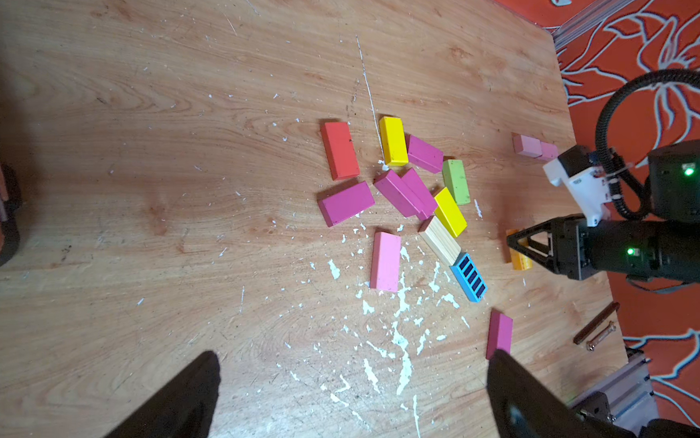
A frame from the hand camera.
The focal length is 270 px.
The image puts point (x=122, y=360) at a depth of 202 mm.
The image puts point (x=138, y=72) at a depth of 235 mm.
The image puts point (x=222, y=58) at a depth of 269 mm.
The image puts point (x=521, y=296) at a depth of 420 mm.
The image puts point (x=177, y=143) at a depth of 240 mm.
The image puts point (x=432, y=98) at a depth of 404 mm.
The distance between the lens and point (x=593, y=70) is 645 mm.
